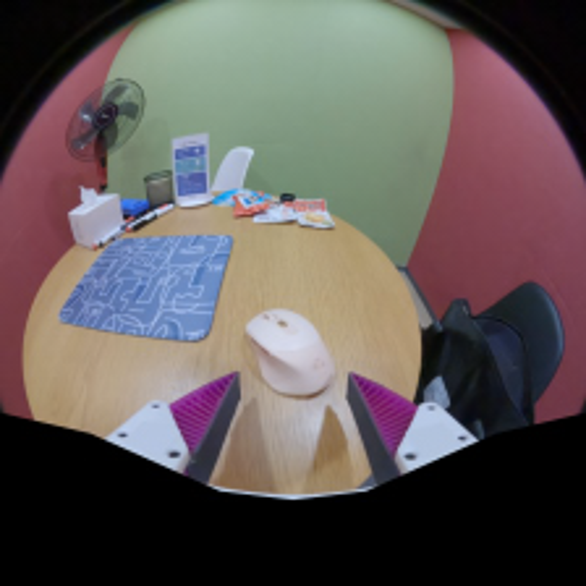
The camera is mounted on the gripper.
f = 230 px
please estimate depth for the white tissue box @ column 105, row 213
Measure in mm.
The white tissue box @ column 105, row 213 sits about 372mm away.
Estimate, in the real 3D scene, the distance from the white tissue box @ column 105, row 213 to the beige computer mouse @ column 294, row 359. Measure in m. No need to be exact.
Best guess: 0.54m.
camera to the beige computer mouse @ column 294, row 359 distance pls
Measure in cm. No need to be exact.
The camera is 20cm from the beige computer mouse @ column 294, row 359.
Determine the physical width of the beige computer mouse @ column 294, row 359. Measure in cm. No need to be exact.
roughly 6cm
